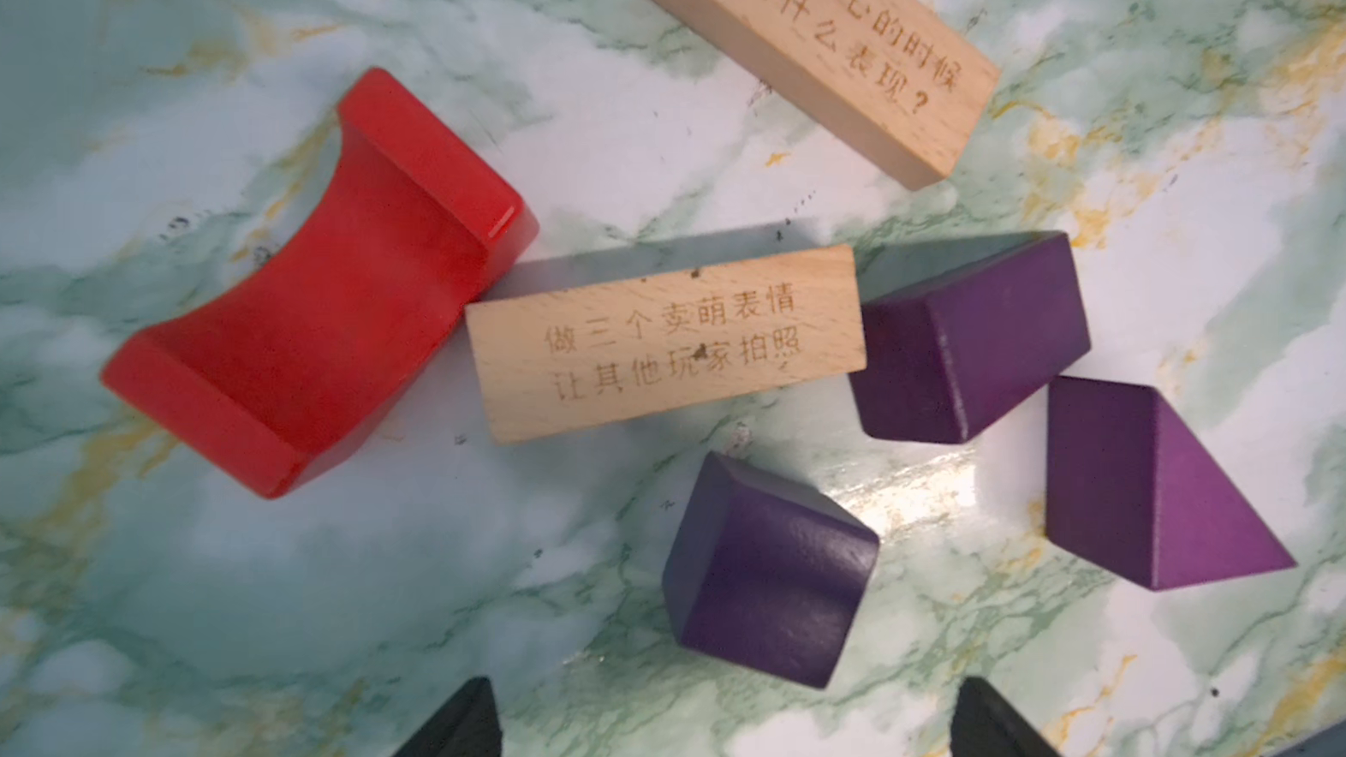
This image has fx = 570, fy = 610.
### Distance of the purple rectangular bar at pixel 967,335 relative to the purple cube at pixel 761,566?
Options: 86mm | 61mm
61mm

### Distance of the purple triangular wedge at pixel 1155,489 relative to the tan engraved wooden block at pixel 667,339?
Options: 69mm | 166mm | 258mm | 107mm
107mm

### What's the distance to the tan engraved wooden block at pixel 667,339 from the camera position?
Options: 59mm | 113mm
113mm

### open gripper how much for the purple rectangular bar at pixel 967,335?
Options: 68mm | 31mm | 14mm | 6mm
31mm

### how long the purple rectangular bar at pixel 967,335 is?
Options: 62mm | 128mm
62mm

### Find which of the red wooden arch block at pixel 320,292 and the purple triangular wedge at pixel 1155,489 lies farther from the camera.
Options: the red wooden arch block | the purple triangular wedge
the purple triangular wedge

